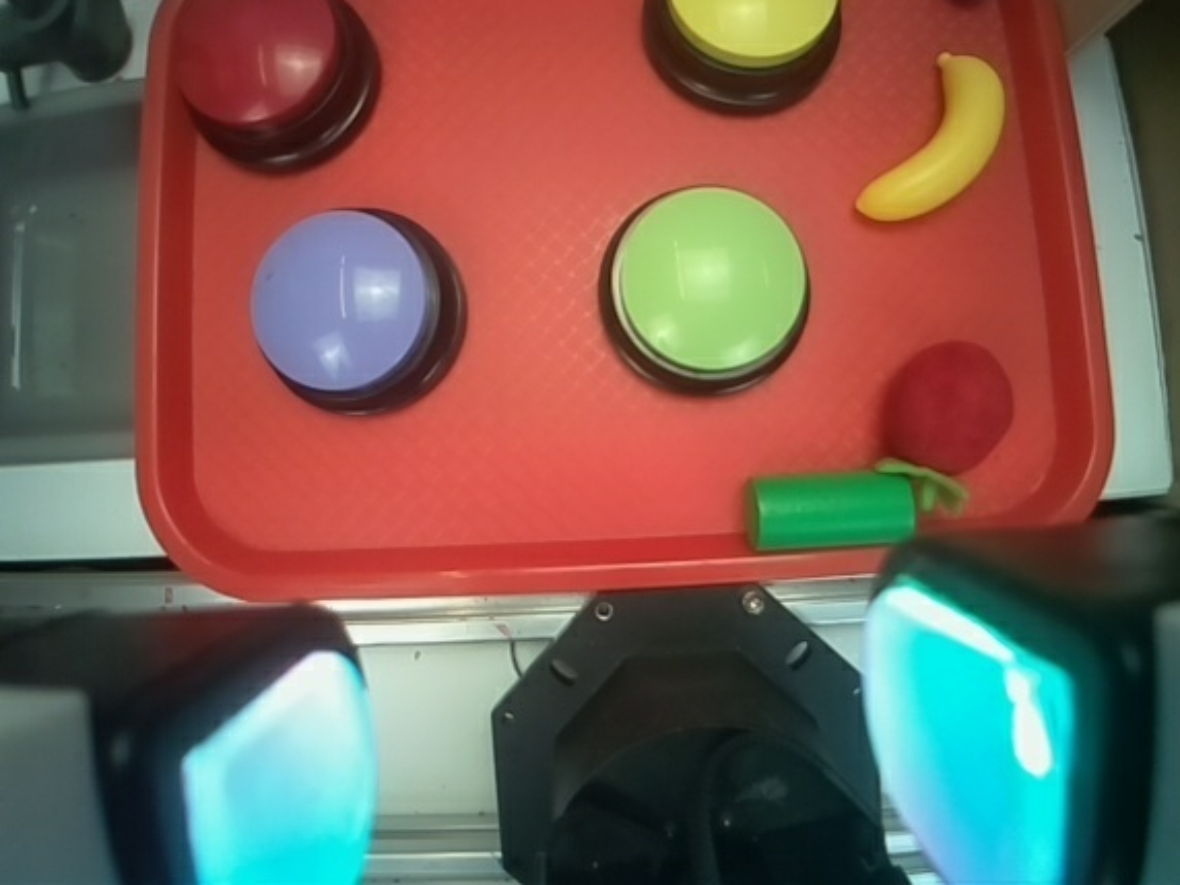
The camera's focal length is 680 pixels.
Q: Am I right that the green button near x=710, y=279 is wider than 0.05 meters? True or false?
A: True.
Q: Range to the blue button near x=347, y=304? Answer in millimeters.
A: It's about 256 millimeters away.
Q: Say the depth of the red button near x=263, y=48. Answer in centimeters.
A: Depth: 26.7 centimeters.
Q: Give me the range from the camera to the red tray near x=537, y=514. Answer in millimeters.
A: Estimated at 287 millimeters.
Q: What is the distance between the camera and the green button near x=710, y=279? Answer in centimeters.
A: Roughly 25.6 centimeters from the viewpoint.
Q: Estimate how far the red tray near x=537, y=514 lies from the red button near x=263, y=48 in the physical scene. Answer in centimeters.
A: About 22.3 centimeters, straight-line.
